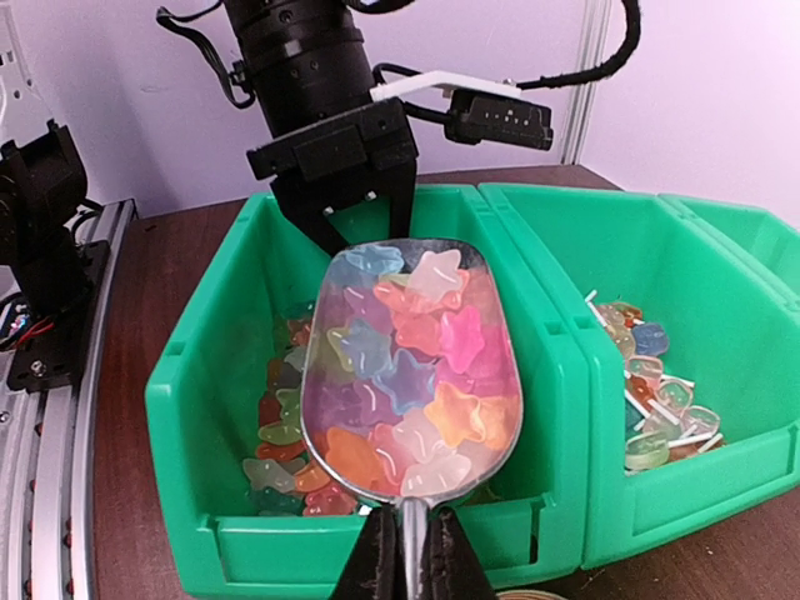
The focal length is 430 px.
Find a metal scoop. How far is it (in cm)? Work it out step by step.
Position in the image: (413, 393)
Opposite edges: (303, 419), (521, 419)
Span in pixels = 521 - 303 = 218 px
Real span ≈ 5.5 cm
Distance from the camera = focal length × real span / span in pixels = 430 × 5.5 / 218 = 10.8 cm
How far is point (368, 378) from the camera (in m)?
0.111
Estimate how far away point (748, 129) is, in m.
0.406
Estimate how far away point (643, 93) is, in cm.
54.7
